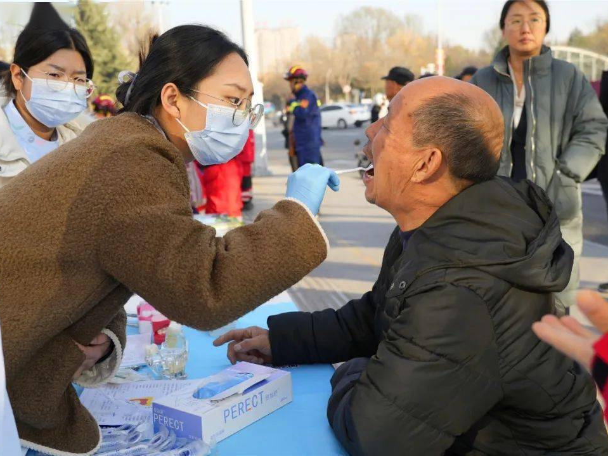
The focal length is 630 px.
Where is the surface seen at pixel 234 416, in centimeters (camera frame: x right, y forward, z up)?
(-16, 148, -44)

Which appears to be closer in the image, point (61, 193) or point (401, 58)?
point (61, 193)

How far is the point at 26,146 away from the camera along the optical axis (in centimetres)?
292

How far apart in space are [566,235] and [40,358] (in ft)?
10.0

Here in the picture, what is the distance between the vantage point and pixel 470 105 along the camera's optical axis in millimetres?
1514

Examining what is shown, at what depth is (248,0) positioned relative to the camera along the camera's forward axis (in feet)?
39.2

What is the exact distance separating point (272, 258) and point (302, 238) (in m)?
0.08

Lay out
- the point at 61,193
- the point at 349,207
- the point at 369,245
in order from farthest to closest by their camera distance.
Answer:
the point at 349,207 > the point at 369,245 > the point at 61,193

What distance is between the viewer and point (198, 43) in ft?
4.82

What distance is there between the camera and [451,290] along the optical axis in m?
1.32

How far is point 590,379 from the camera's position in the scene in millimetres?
1488

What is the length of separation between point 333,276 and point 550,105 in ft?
8.08

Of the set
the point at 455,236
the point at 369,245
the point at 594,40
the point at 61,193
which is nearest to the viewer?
the point at 61,193

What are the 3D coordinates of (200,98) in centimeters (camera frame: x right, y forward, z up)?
(-25, 151, 31)

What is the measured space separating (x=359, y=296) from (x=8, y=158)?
109 inches

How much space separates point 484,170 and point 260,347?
0.82 metres

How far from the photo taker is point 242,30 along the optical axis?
12273 millimetres

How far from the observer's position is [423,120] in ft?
5.06

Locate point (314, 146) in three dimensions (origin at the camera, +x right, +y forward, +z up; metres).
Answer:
(0.15, 9.31, 1.20)

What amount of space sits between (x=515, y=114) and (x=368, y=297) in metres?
2.10

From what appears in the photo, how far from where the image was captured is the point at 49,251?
117cm

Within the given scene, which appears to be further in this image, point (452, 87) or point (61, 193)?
point (452, 87)

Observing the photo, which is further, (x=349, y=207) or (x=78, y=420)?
(x=349, y=207)
